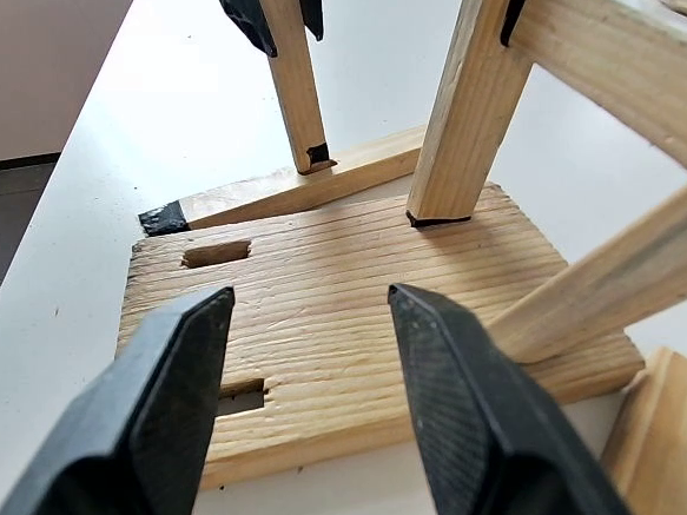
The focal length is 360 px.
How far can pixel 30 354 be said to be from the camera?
189 mm

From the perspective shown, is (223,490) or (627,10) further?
(223,490)

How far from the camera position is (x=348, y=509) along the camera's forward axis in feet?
0.463

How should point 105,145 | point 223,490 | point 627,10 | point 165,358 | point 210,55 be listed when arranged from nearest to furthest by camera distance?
point 165,358 → point 627,10 → point 223,490 → point 105,145 → point 210,55

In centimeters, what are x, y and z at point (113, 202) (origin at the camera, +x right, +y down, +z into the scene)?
(-18.0, -4.3, 27.4)

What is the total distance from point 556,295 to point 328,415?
9.4 cm

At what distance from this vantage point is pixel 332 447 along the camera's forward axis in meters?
0.142

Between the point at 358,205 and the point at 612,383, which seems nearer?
the point at 612,383

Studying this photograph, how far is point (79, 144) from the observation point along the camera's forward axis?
1.084 feet

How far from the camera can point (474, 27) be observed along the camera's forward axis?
154 mm

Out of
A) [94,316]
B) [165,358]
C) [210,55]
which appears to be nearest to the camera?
[165,358]

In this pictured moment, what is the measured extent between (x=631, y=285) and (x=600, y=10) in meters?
0.086

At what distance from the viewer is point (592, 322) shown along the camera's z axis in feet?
0.396

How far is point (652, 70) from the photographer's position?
0.342 ft

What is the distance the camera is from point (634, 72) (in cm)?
10.9

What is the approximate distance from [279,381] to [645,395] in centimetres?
15.6

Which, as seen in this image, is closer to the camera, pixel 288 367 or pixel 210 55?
pixel 288 367

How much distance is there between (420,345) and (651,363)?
15.3 cm

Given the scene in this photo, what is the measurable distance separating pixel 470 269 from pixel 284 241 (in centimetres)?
10.4

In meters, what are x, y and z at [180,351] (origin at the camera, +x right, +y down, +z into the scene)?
(-0.031, 0.018, 0.067)

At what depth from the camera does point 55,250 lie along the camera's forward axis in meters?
0.241

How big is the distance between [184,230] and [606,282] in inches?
8.78

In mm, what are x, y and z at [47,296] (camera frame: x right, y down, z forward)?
(-186, 24, 215)
